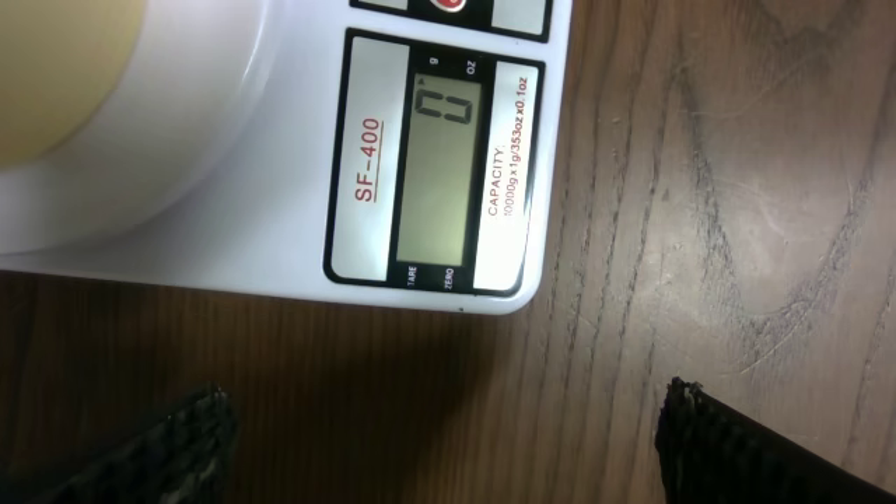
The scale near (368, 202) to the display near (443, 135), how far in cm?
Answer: 3 cm.
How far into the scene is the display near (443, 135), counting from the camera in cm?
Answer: 13 cm.
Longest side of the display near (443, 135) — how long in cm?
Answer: 5 cm.
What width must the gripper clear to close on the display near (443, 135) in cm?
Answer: 2 cm.
